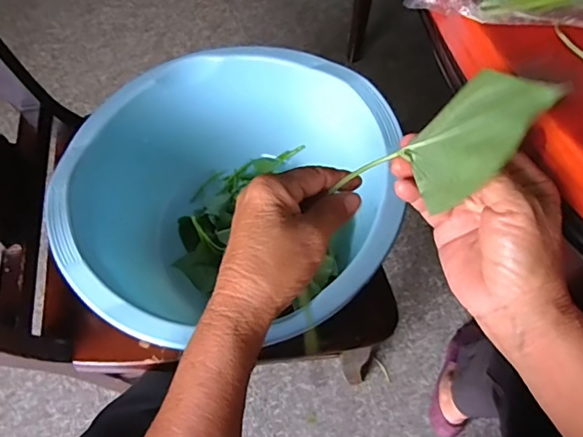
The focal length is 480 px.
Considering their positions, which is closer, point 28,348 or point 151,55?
point 28,348

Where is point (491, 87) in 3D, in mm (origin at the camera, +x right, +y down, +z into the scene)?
(110, -72, 269)

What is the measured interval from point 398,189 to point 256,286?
0.111m

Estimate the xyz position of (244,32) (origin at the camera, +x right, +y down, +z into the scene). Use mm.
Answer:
(-137, -544, 1407)

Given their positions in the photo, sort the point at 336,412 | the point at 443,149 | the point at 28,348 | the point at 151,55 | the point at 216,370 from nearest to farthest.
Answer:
the point at 216,370, the point at 443,149, the point at 28,348, the point at 336,412, the point at 151,55

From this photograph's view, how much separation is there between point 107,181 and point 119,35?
1.026 meters

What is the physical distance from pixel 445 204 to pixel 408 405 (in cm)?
77.2

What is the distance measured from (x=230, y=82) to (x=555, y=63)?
0.381 meters

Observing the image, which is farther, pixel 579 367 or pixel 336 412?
pixel 336 412

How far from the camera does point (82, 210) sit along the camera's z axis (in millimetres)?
490

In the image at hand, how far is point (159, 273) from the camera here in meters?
0.580

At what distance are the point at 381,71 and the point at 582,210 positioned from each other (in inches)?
42.84

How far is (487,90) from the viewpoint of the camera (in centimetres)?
27.0

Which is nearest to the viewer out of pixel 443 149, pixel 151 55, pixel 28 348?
pixel 443 149

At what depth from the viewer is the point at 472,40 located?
0.336 meters

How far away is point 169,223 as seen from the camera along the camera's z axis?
2.050 ft

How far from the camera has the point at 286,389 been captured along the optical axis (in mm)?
947

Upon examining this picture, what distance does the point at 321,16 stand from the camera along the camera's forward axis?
4.610 feet

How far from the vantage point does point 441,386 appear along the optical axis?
88.4cm

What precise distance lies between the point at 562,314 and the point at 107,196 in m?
0.446

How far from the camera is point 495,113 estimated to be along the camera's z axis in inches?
10.37

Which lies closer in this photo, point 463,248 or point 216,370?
point 216,370

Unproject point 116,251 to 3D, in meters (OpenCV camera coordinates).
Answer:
(-0.190, 0.036, 0.520)
